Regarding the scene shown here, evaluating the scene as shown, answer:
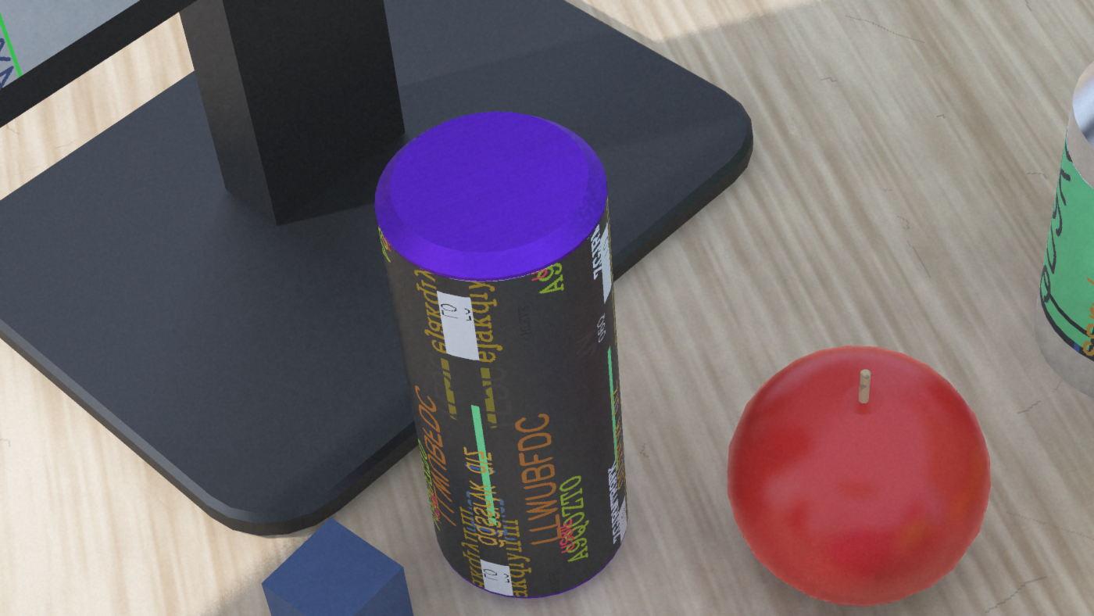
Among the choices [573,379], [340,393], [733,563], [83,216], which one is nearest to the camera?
[573,379]

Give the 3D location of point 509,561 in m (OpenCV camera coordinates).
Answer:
(-0.010, 0.066, 0.515)

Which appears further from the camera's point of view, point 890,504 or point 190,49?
point 190,49

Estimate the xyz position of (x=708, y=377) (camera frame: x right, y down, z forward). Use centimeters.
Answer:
(4.7, 2.0, 57.9)

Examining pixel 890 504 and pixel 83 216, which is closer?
pixel 890 504

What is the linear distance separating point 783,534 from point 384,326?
15.2 centimetres

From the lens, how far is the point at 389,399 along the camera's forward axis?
1.864 ft

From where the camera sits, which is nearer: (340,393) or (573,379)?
(573,379)

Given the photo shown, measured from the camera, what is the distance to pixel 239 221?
62.0 centimetres

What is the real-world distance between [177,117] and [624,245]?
0.16 m

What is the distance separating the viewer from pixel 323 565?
1.680 ft

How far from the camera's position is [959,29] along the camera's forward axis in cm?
67.2

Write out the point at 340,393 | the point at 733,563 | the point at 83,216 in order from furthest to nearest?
1. the point at 83,216
2. the point at 340,393
3. the point at 733,563

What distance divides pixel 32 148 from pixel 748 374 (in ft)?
0.84

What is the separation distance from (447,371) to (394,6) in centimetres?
25.4

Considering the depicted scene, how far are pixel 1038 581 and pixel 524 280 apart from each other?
18.0 cm

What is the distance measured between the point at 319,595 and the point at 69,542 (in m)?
0.09

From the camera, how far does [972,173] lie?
0.63 m

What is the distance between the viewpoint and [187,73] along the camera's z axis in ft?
2.24

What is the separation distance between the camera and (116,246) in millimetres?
616

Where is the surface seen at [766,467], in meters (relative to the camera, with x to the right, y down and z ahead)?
(0.054, 0.039, 0.493)

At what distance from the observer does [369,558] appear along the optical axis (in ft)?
1.68

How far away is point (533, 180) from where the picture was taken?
1.466 feet
